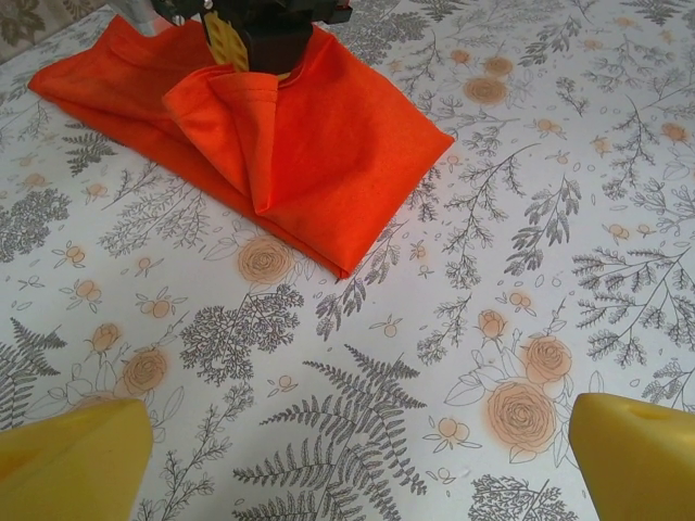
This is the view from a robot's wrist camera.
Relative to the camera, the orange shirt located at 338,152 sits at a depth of 320 mm.
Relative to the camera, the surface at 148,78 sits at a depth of 392 mm.
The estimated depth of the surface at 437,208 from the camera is 323 mm.
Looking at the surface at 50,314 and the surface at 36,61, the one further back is the surface at 36,61.
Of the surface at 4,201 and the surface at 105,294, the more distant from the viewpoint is the surface at 4,201.
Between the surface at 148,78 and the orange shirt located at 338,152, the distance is 214 mm.
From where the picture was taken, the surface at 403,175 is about 317 mm away.
